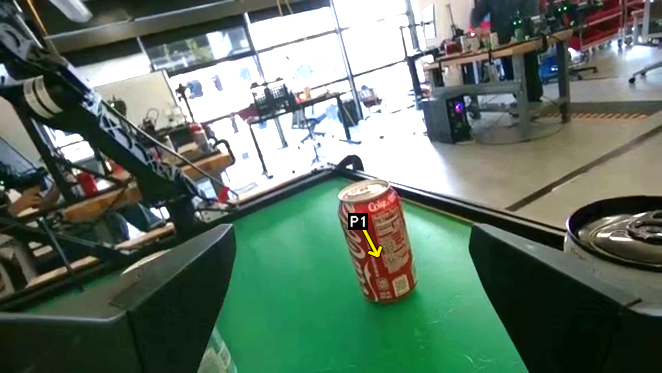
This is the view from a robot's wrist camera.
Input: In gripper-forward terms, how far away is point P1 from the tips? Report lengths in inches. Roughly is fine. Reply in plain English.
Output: In the pointing direction, the distance still to close between the jaws and point P1 is 7in.
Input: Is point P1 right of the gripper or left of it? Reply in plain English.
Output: Aligning the TCP with point P1 requires a shift to the right.
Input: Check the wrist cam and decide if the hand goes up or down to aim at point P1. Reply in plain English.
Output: In the wrist camera frame, the gripper points at point P1 by going down.
